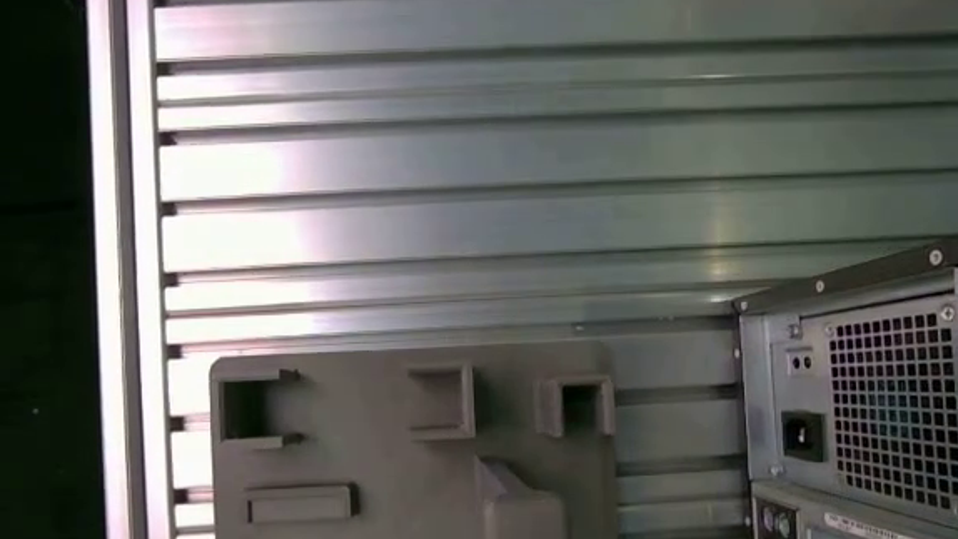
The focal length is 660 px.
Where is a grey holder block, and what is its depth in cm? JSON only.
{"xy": [526, 526], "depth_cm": 22.2}
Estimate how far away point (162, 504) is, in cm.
36.1
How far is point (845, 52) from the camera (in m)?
0.381
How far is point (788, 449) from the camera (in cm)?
34.4
